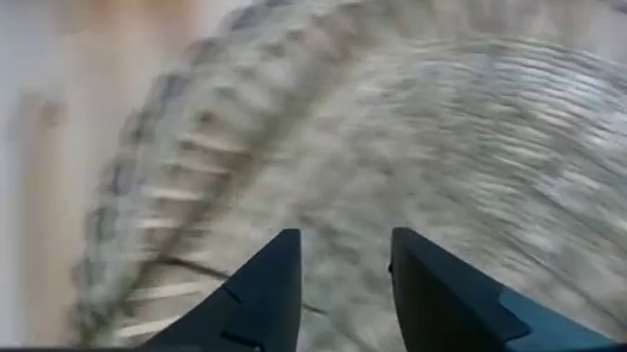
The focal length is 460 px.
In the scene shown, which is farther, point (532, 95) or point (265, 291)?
point (532, 95)

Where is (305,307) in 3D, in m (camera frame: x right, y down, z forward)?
(-0.004, 0.060, 0.212)

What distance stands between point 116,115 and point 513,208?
21.7 cm

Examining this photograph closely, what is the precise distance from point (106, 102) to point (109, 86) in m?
0.010

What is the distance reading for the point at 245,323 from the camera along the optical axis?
0.065 m

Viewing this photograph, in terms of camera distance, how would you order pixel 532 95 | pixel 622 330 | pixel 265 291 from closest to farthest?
pixel 265 291 < pixel 622 330 < pixel 532 95

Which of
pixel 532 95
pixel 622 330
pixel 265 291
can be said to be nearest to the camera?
pixel 265 291

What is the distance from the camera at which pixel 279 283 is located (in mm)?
77

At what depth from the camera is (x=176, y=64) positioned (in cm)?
27.0

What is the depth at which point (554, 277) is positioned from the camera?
19.8cm

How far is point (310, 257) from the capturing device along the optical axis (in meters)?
0.218

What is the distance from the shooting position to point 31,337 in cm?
23.4

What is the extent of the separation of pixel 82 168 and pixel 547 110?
245mm

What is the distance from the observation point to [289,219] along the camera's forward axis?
0.740 ft

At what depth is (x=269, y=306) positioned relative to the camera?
6.9 centimetres

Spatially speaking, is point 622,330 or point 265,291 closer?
point 265,291

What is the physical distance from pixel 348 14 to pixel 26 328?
0.239 metres

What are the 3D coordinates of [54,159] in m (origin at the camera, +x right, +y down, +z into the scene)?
(-0.149, -0.010, 0.265)

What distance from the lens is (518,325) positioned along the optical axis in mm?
63

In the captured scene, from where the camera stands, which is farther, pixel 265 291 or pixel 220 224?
pixel 220 224

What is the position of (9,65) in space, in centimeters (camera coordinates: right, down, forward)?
(-19.4, -7.0, 29.4)

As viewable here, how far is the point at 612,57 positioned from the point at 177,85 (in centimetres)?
22.4

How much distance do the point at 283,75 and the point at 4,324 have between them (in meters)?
0.196
